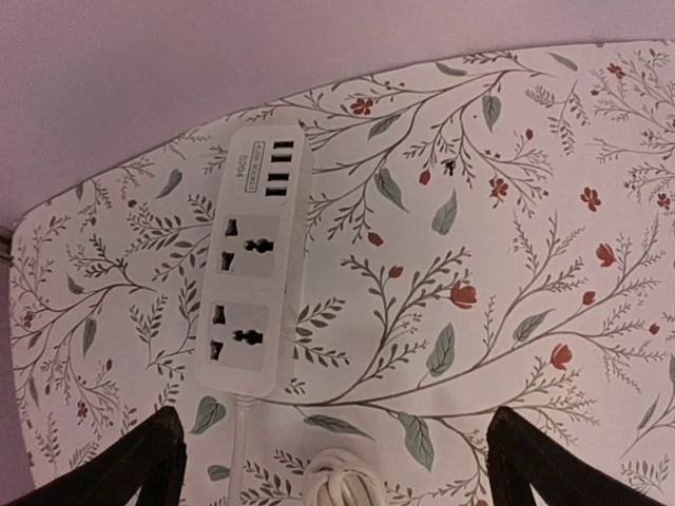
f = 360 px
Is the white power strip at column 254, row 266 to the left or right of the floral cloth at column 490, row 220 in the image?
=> left
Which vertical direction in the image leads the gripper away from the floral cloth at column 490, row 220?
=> down
